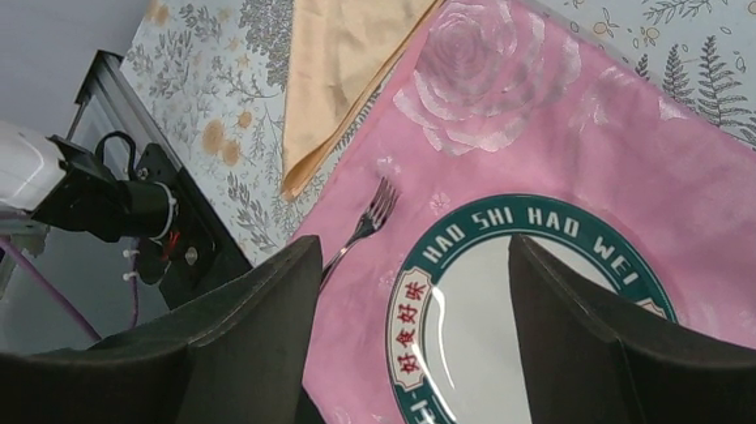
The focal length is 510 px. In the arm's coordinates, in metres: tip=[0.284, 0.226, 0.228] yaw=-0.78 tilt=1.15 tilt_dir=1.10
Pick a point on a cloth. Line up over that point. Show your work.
Cloth: pixel (498, 103)
Spot straight below the gripper: (596, 261)
Error right in the picture ≈ -0.062 m
Error up in the picture ≈ 0.111 m
Picture right, in the arm's axes = (cos(yaw), sin(yaw)) = (cos(-0.78), sin(-0.78)) = (0.711, -0.703)
Picture up, in the arm's axes = (-sin(yaw), cos(yaw)) = (0.703, 0.711)
Move = error right × picture right + error up × picture up = -0.062 × (0.711, -0.703) + 0.111 × (0.703, 0.711) = (0.034, 0.123) m
Target = tip + move = (0.284, 0.226) + (0.034, 0.123) = (0.318, 0.349) m
Distance to move = √(0.034² + 0.123²) = 0.128 m
Lined up already (within 0.02 m)? 0.128 ≥ 0.02, so no
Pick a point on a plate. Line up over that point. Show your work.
Plate: pixel (451, 330)
Spot straight below the gripper: (596, 261)
Error right in the picture ≈ -0.106 m
Error up in the picture ≈ -0.047 m
Picture right, in the arm's axes = (cos(yaw), sin(yaw)) = (cos(-0.78), sin(-0.78)) = (0.711, -0.703)
Picture up, in the arm's axes = (-sin(yaw), cos(yaw)) = (0.703, 0.711)
Move = error right × picture right + error up × picture up = -0.106 × (0.711, -0.703) + (-0.047) × (0.703, 0.711) = (-0.108, 0.041) m
Target = tip + move = (0.284, 0.226) + (-0.108, 0.041) = (0.176, 0.267) m
Distance to move = √((-0.108)² + 0.041²) = 0.116 m
Lined up already (within 0.02 m)? 0.116 ≥ 0.02, so no
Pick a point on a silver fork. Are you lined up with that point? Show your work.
Silver fork: pixel (381, 206)
Spot straight below the gripper: (596, 261)
Error right in the picture ≈ -0.172 m
Error up in the picture ≈ 0.047 m
Picture right, in the arm's axes = (cos(yaw), sin(yaw)) = (cos(-0.78), sin(-0.78)) = (0.711, -0.703)
Picture up, in the arm's axes = (-sin(yaw), cos(yaw)) = (0.703, 0.711)
Move = error right × picture right + error up × picture up = -0.172 × (0.711, -0.703) + 0.047 × (0.703, 0.711) = (-0.089, 0.154) m
Target = tip + move = (0.284, 0.226) + (-0.089, 0.154) = (0.195, 0.380) m
Distance to move = √((-0.089)² + 0.154²) = 0.178 m
Lined up (within 0.02 m)? 0.178 ≥ 0.02, so no
